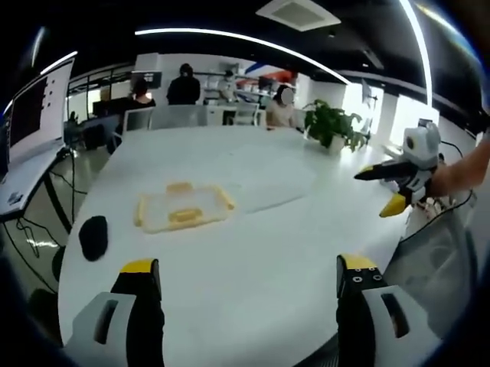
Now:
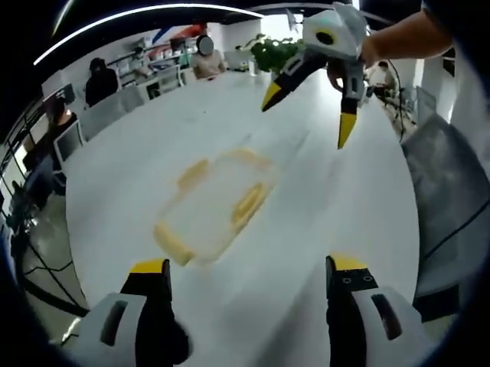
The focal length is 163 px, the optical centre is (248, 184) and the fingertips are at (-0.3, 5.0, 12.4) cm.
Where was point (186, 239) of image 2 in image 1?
[146, 216]
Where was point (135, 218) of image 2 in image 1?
[135, 192]
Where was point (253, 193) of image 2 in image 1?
[191, 212]
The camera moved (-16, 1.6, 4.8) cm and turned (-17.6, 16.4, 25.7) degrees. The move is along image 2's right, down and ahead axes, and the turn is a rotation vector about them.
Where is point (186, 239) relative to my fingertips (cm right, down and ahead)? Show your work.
In image 1: (146, 216)
Lens distortion: too large to triangulate
Estimated depth ≈ 18.2 cm
Right of the camera ≈ -7.6 cm
Down from the camera ≈ 6.8 cm
Offset = (right, down, depth) - fingertips = (-7.6, 6.8, 18.2) - (-0.3, 5.0, 12.4) = (-7.3, 1.8, 5.8) cm
Between the fingers? no
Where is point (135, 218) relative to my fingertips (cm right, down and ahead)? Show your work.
In image 1: (135, 192)
Lens distortion: too large to triangulate
Estimated depth ≈ 20.4 cm
Right of the camera ≈ -17.5 cm
Down from the camera ≈ 5.2 cm
Offset = (right, down, depth) - fingertips = (-17.5, 5.2, 20.4) - (-0.3, 5.0, 12.4) = (-17.2, 0.2, 8.0) cm
Between the fingers? no
